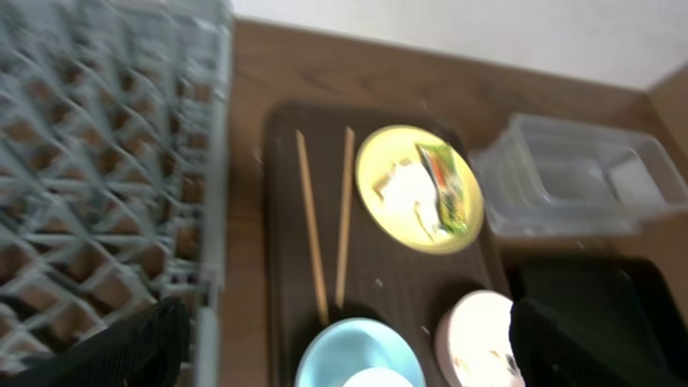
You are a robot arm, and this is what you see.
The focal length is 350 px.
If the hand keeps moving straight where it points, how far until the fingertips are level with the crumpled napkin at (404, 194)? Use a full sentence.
The approach-axis offset between the TCP and the crumpled napkin at (404, 194) is 35.2 cm.
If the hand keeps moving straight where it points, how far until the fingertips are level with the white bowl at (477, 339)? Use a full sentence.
The approach-axis offset between the TCP and the white bowl at (477, 339) is 21.5 cm.
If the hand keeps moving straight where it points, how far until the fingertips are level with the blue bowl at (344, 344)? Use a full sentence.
The approach-axis offset between the TCP and the blue bowl at (344, 344) is 17.3 cm.
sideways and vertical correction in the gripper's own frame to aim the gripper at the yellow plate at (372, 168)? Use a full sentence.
In the gripper frame, pointing the fingers straight at the yellow plate at (372, 168) calls for a shift of 3.4 cm to the right and 10.3 cm down.
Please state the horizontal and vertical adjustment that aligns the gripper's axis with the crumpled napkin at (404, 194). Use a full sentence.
The in-plane displacement from the gripper axis to the crumpled napkin at (404, 194) amounts to 7.8 cm to the right and 13.4 cm down.
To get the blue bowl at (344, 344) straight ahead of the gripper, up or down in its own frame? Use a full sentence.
In the end effector's frame, pointing straight at the blue bowl at (344, 344) requires the gripper to move down.
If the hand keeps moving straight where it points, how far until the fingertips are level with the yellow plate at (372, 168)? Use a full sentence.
The approach-axis offset between the TCP and the yellow plate at (372, 168) is 36.7 cm.
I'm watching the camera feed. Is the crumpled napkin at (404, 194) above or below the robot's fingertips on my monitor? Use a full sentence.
In the camera image, the crumpled napkin at (404, 194) is above the robot's fingertips.
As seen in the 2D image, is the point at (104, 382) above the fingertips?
No.
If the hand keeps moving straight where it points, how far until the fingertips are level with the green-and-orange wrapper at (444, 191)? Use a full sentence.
The approach-axis offset between the TCP and the green-and-orange wrapper at (444, 191) is 36.0 cm.
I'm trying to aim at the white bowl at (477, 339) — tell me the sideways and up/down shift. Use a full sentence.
The gripper is lined up with the white bowl at (477, 339) once it moves 15.1 cm to the right and 25.3 cm down.
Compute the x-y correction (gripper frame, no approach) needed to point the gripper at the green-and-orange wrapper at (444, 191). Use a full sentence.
The in-plane displacement from the gripper axis to the green-and-orange wrapper at (444, 191) amounts to 13.3 cm to the right and 13.4 cm down.
